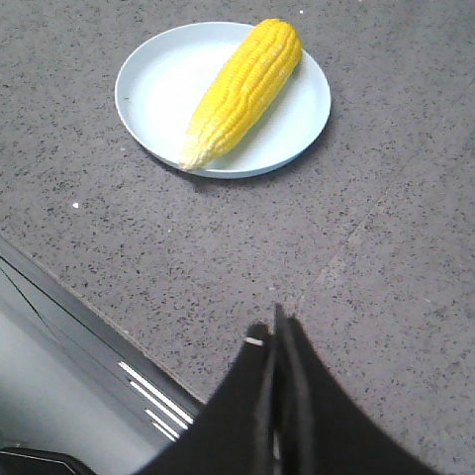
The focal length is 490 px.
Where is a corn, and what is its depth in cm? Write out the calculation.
Pixel: (256, 71)
Endpoints: (215, 81), (261, 115)
Apparent span = √((261 - 215)² + (115 - 81)²) = 57 px
Physical span ≈ 4.6 cm
Distance from the camera = focal length · physical span / apparent span = 490 · 4.6 / 57 = 39.5 cm
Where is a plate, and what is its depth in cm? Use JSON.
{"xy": [162, 83], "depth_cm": 44.6}
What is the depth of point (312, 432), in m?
0.070
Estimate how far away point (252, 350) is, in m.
0.097
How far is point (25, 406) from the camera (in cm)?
103.3
